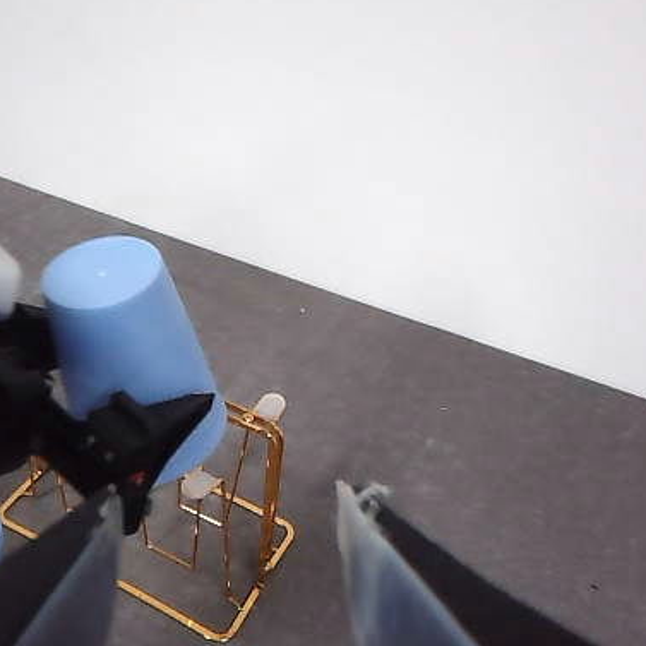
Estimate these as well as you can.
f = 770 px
<question>Horizontal direction for moving the held cup to the rack at 275,496? (left/right)
a) left b) right</question>
<answer>b</answer>
<question>Image-space vertical direction needed to move the rack at 275,496 onto the held cup: up or down?
a) down b) up</question>
<answer>b</answer>
<question>to bring the rack at 275,496 to the held cup, closer to camera or farther from camera?
a) farther b) closer</question>
<answer>b</answer>
